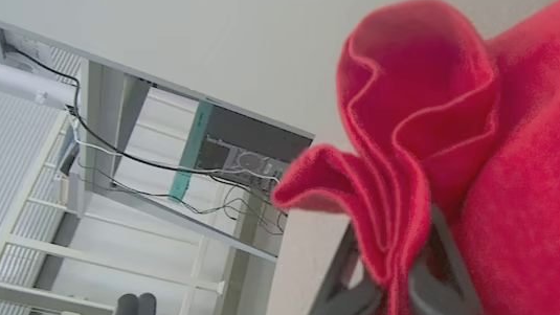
camera-to-point column 170, row 26 distance	98 cm.
3D distance between point column 164, row 32 and point column 214, row 76	12 cm.
point column 164, row 32 observed depth	99 cm.
